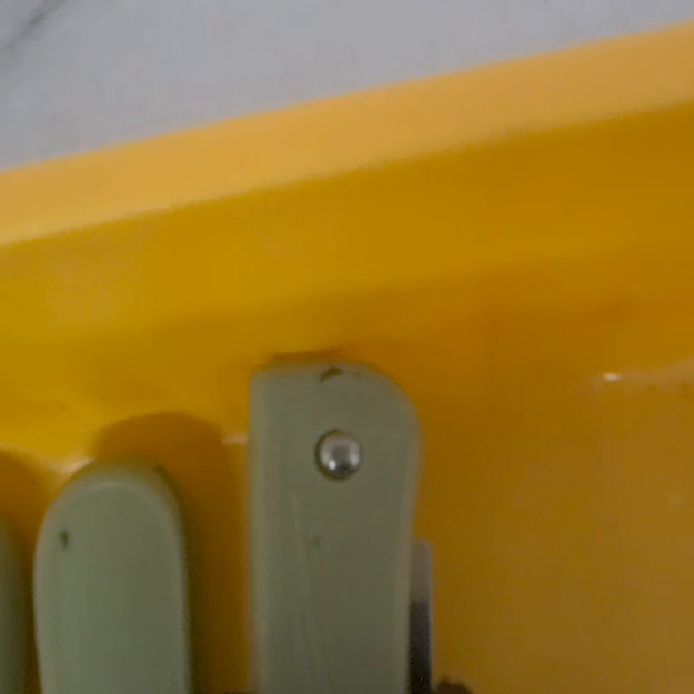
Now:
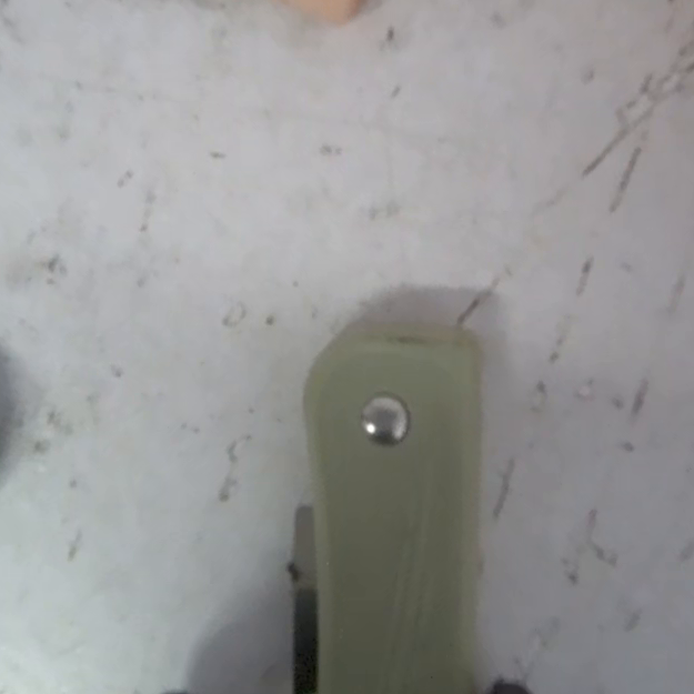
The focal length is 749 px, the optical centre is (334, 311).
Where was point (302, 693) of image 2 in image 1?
moved
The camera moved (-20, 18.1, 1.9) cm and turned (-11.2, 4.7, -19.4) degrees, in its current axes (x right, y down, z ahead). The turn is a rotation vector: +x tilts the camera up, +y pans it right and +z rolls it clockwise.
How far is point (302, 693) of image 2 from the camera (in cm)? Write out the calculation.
Match in image 1: it moved, so can't triangulate
Depth ≈ 9.3 cm
